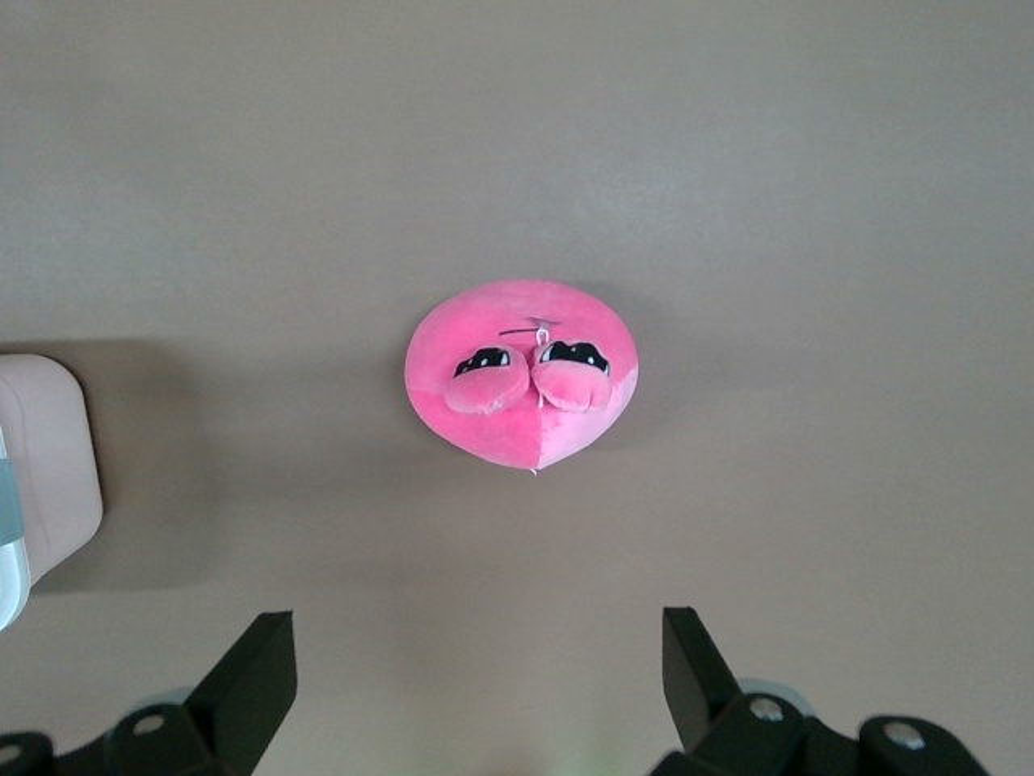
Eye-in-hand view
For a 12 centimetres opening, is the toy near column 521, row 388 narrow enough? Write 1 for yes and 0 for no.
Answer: 0
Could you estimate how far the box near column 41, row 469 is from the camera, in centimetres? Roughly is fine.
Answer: Approx. 52 centimetres.
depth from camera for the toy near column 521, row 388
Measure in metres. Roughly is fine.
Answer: Approx. 0.41 metres.
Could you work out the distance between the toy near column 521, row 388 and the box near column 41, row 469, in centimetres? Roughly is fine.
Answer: Approx. 42 centimetres.
